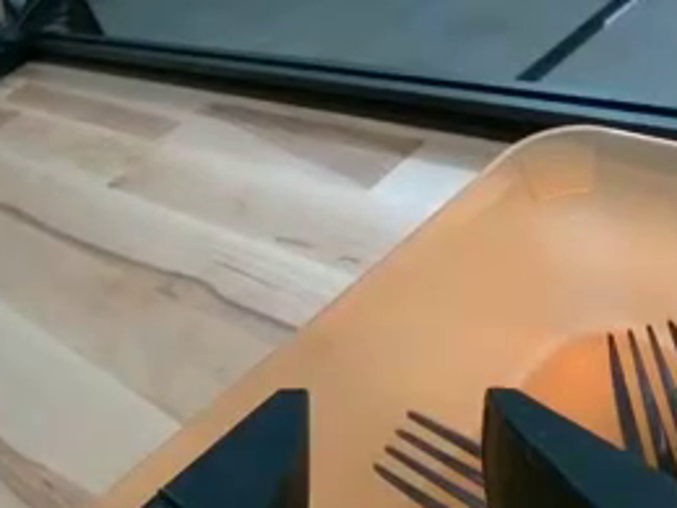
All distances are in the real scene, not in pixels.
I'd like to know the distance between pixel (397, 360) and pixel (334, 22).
2927 millimeters.
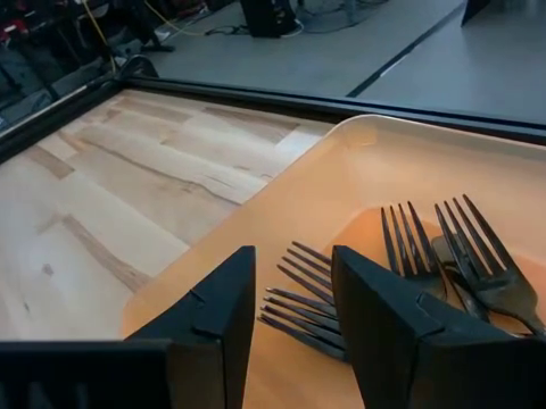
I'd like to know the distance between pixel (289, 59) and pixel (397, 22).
892 millimeters.
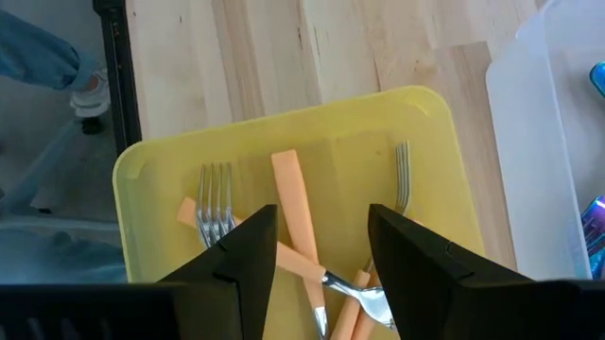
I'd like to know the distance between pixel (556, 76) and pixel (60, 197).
1279 millimeters.
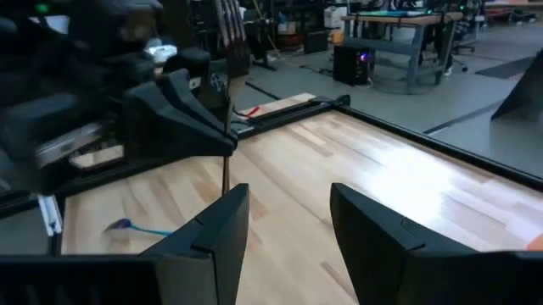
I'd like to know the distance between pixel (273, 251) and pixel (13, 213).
509 millimeters.
